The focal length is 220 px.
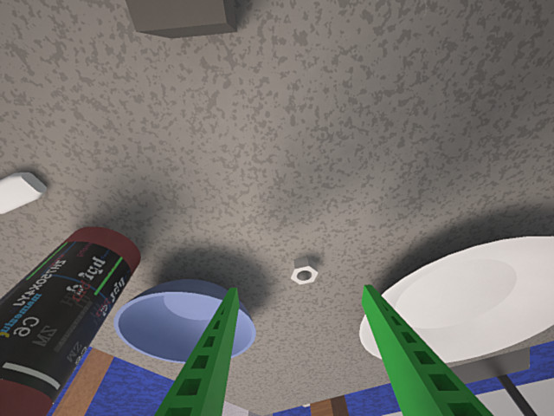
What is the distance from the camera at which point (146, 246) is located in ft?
0.54

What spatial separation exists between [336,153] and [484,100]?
0.262 ft

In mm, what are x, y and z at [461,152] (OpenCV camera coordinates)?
(111, -33, 134)

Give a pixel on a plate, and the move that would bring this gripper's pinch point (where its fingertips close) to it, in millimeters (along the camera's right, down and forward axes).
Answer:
[477, 298], offset (178, 36, 83)

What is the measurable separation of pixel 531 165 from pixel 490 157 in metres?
0.03

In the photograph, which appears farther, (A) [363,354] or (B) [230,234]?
(A) [363,354]

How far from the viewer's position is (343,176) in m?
0.14

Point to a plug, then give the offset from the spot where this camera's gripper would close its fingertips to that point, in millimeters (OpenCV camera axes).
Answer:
[19,191], offset (-160, -60, -2)

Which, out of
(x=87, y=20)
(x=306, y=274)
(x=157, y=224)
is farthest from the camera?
(x=306, y=274)

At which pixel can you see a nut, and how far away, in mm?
(304, 275), 184 mm

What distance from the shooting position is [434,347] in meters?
0.25

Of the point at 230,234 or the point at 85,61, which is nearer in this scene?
the point at 85,61

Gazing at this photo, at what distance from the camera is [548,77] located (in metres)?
0.11

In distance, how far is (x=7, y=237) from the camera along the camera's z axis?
156 millimetres

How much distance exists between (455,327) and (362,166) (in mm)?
231

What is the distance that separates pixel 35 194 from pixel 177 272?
99 mm

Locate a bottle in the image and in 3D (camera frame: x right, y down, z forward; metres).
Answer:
[59, 316], at (-0.106, 0.053, 0.109)

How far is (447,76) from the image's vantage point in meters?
0.11

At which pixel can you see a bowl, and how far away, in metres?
(177, 320), 0.210 metres

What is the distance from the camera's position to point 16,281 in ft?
0.59

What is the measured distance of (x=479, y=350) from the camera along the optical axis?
24.0cm

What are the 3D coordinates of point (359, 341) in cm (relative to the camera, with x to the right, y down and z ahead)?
(9.6, 15.6, 26.1)
